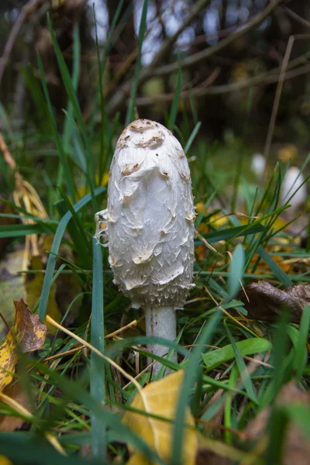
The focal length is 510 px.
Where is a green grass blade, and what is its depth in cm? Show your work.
Pixel: (95, 359)
Edge pixels: (94, 238), (98, 458)
Size in pixels = sqrt((98 - 94)^2 + (458 - 238)^2) = 220 px
True size ≈ 10.1 cm
Depth = focal length * true size / size in pixels = 510 * 10.1 / 220 = 23.4 cm
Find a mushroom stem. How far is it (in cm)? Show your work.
Pixel: (160, 329)
Edge pixels: (157, 373), (160, 307)
Size in pixels = sqrt((160 - 157)^2 + (373 - 307)^2) = 66 px
True size ≈ 4.0 cm
Depth = focal length * true size / size in pixels = 510 * 4.0 / 66 = 30.9 cm
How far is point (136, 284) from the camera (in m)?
0.283
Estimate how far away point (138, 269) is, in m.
0.281
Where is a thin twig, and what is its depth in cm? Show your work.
Pixel: (277, 98)
Edge pixels: (262, 177), (291, 36)
Size in pixels = sqrt((291 - 262)^2 + (177 - 36)^2) = 144 px
True size ≈ 12.2 cm
Depth = focal length * true size / size in pixels = 510 * 12.2 / 144 = 43.2 cm
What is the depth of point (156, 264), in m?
0.280
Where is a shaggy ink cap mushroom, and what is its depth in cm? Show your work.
Pixel: (151, 219)
Edge pixels: (144, 119), (165, 349)
Size in pixels = sqrt((165 - 144)^2 + (349 - 119)^2) = 231 px
True size ≈ 12.6 cm
Depth = focal length * true size / size in pixels = 510 * 12.6 / 231 = 27.8 cm
